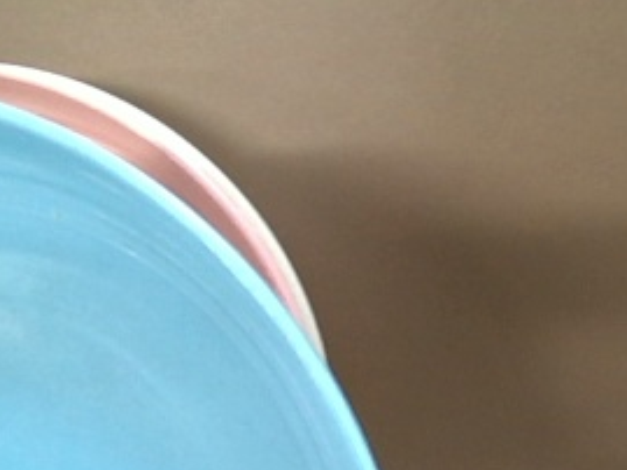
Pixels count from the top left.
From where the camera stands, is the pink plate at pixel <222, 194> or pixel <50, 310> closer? Pixel <50, 310>.
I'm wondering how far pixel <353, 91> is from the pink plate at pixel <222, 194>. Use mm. 58 mm.
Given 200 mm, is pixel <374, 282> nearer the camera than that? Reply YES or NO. NO.
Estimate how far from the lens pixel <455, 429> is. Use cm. 28 cm.
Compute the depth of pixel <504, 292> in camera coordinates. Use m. 0.27 m.
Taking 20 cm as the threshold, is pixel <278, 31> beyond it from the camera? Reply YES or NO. YES.
